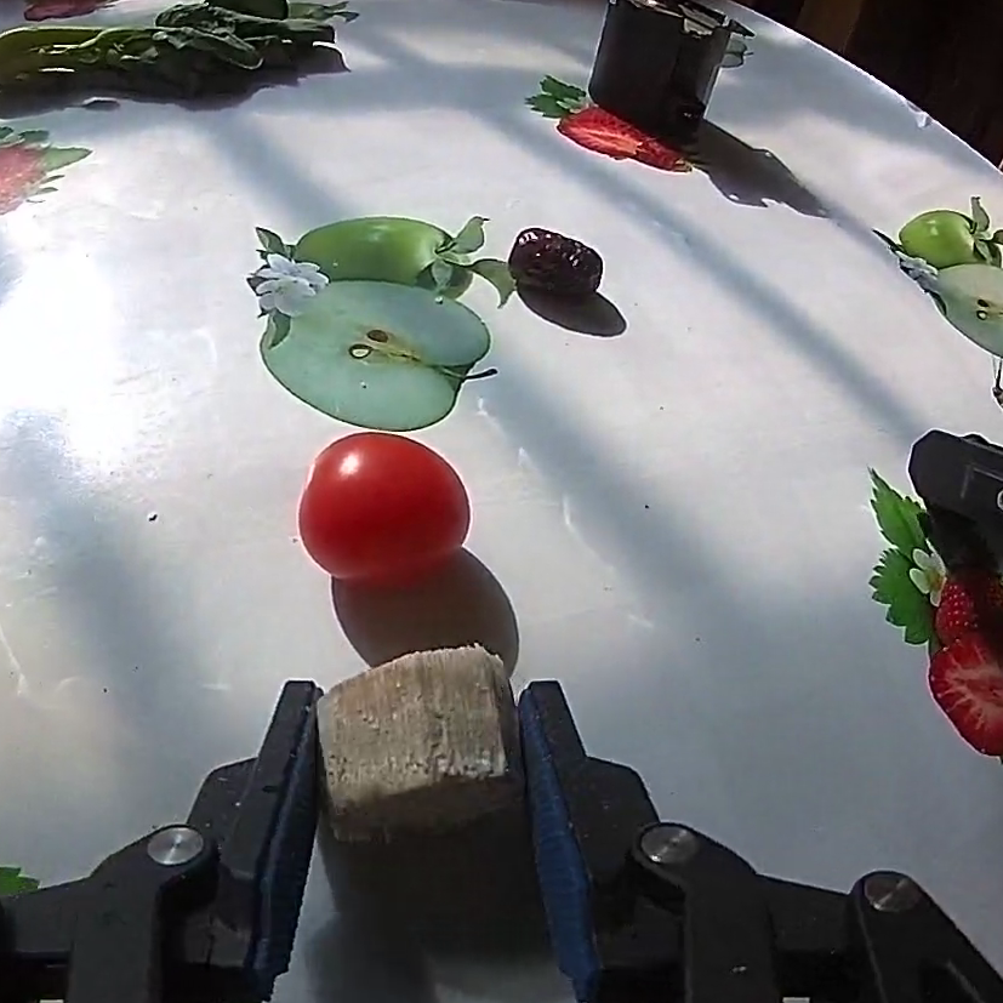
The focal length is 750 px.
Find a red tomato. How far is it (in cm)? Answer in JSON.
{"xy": [382, 508], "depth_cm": 13.4}
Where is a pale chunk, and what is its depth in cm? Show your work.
Position in the image: (419, 754)
Endpoints: (320, 755), (517, 733)
Span in the image = √((517 − 320)² + (755 − 733)²) = 198 px
Actual span ≈ 2.9 cm
Depth = focal length × actual span / span in the image = 750 × 2.9 / 198 = 11.0 cm
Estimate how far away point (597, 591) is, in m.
0.15
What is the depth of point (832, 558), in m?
0.17
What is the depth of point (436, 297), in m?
0.20
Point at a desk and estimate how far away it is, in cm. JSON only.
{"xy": [61, 479], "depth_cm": 15.5}
